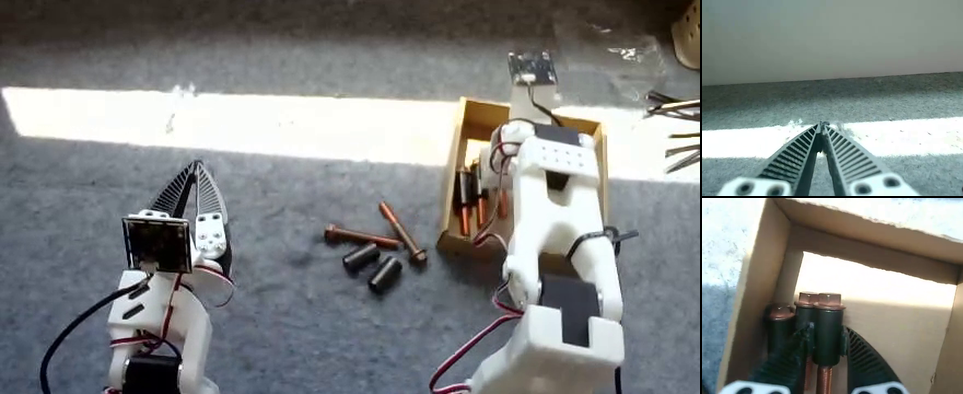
the brown cardboard box at (755, 279)-to-point (928, 319) depth gap	4.9 centimeters.
point (707, 263) camera range	14.1 centimeters.
farther object (point (953, 364) | point (864, 361))	Point (953, 364).
3D dist the brown cardboard box at (755, 279) to point (707, 263)	6.8 centimeters.
farther from viewpoint point (935, 351) vs point (774, 208)	Point (935, 351).
